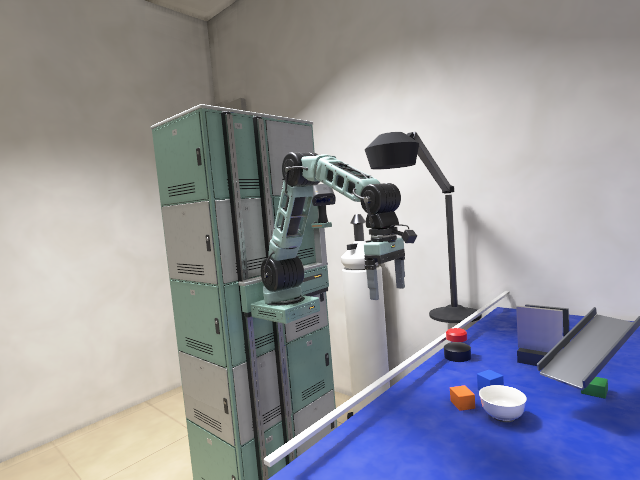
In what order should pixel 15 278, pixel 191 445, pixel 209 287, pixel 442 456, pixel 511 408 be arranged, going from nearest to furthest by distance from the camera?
pixel 442 456, pixel 511 408, pixel 209 287, pixel 191 445, pixel 15 278

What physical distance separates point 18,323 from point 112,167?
3.783ft

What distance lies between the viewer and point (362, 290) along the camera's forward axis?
2234 millimetres

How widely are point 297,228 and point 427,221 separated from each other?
3.731 ft

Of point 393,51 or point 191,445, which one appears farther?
point 393,51

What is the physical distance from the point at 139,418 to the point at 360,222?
2.03m

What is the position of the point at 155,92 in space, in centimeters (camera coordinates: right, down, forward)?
(-126.7, -113.6, 298.3)

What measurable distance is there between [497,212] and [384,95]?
93.6 cm

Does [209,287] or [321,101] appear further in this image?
[321,101]

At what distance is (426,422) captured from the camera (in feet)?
3.21

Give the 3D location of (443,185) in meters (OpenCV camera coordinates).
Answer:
(0.609, -0.269, 1.910)

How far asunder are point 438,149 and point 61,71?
8.003ft

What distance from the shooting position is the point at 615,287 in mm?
1646

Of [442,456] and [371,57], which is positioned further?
[371,57]

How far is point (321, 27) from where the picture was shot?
2.51m

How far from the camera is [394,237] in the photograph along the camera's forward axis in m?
0.92

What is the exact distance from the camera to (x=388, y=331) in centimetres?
244.8

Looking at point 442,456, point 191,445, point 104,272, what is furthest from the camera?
point 104,272

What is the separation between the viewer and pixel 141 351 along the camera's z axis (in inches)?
113.96

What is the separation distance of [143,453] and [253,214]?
1.75 meters

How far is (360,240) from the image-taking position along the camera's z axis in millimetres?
2299

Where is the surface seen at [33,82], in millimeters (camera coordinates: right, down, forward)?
(-1783, -980, 2410)

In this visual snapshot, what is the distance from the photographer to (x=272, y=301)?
4.347 ft
